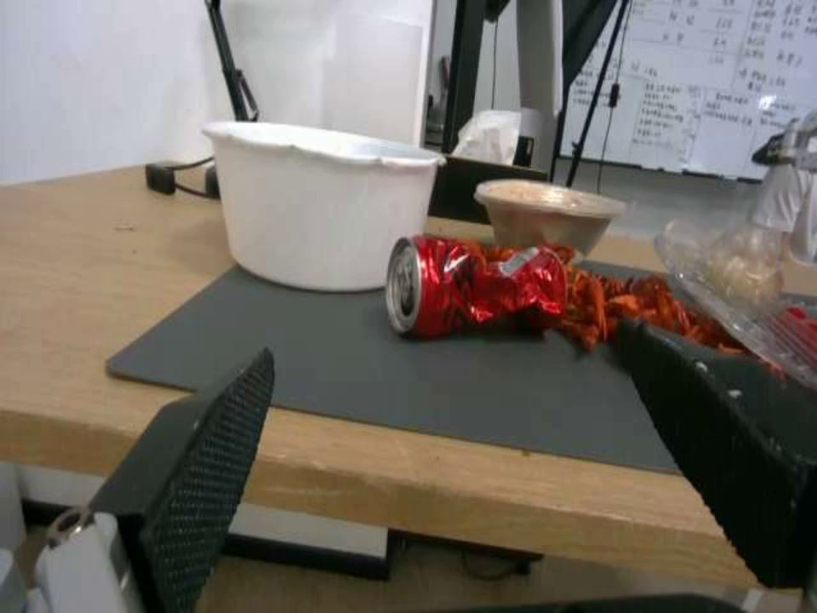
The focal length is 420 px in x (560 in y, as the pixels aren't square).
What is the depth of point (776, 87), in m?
2.26
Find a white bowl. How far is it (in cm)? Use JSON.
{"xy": [319, 203], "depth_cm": 31.2}
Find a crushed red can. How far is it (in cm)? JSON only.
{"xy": [447, 286], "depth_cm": 28.3}
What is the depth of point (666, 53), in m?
2.25
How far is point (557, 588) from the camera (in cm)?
115.5
